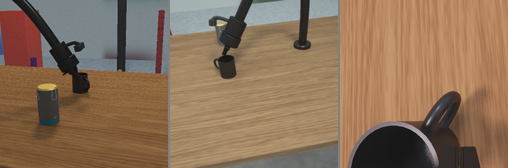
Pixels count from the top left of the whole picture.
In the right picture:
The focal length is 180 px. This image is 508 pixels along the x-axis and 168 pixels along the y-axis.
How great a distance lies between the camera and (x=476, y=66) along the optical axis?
0.631 ft

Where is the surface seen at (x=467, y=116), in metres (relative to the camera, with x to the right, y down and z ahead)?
(0.049, 0.036, 0.185)

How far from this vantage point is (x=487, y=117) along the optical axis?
0.579ft

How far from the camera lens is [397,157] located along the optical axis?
0.628 ft

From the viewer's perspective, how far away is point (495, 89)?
17.9cm

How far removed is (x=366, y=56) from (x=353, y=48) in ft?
0.081

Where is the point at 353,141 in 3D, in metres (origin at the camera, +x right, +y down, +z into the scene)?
(-0.082, 0.071, 0.231)

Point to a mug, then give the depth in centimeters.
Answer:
[401, 151], 20.0 centimeters

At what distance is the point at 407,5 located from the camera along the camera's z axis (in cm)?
24.2

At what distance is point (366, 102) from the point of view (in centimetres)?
23.6

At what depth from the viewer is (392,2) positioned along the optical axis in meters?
0.252

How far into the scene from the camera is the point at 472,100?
0.186 meters
